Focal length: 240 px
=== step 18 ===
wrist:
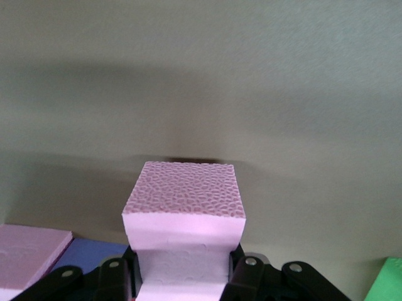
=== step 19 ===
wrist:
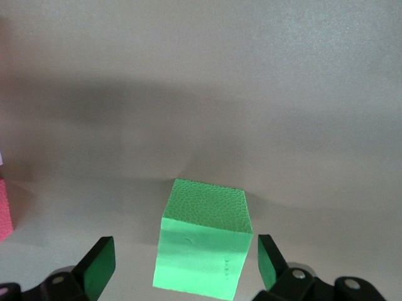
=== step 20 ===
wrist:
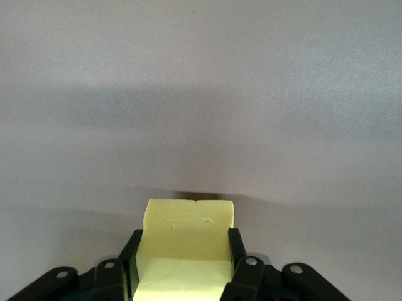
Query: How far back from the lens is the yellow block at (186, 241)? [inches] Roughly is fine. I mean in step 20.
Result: 6 inches
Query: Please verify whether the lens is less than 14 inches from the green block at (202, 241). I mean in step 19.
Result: yep
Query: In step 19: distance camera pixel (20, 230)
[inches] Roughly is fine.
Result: 9 inches
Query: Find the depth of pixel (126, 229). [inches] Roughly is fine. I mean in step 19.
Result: 9 inches
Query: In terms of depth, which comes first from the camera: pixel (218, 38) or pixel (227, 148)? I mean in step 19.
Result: pixel (218, 38)
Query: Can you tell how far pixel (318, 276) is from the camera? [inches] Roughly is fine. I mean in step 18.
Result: 4 inches
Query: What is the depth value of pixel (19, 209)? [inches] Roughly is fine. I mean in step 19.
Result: 9 inches
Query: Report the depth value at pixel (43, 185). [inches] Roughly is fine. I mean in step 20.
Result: 9 inches
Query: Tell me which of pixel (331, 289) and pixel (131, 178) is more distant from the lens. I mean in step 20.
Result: pixel (131, 178)
